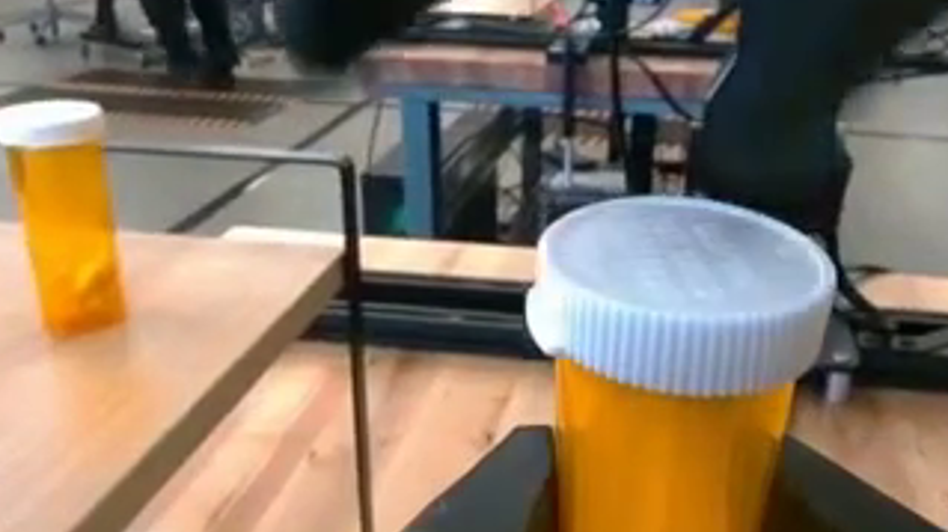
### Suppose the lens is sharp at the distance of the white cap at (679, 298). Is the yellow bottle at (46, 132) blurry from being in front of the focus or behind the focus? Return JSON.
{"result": "behind the focus"}

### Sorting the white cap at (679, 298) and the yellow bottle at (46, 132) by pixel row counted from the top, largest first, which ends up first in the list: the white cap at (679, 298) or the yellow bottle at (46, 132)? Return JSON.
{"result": "the white cap"}

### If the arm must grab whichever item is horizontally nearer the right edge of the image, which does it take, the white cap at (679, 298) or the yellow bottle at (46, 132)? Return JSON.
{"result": "the white cap"}

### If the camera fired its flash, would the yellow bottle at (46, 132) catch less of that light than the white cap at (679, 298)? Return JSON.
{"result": "yes"}

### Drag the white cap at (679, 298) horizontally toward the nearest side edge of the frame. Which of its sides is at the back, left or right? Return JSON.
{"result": "left"}

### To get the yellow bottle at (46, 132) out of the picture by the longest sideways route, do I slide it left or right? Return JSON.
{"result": "right"}

